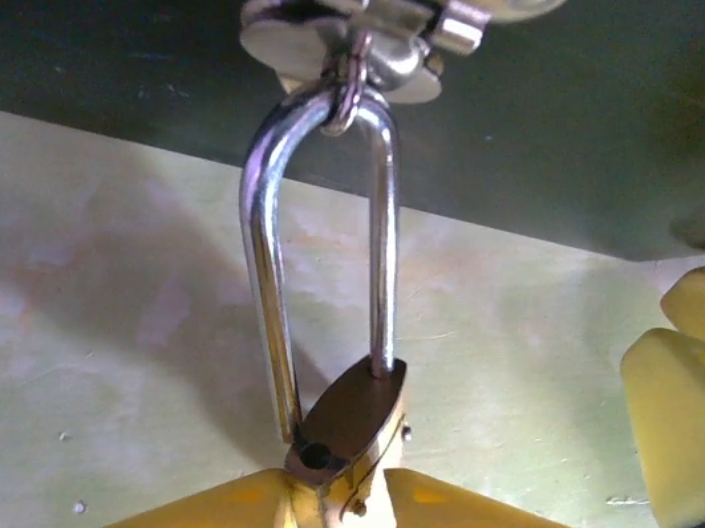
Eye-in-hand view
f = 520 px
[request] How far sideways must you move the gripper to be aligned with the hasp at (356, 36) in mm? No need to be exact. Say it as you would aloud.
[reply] Right: two millimetres
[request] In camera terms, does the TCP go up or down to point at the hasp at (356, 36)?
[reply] Up
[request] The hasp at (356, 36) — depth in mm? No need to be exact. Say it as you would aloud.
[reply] Fifty-four millimetres
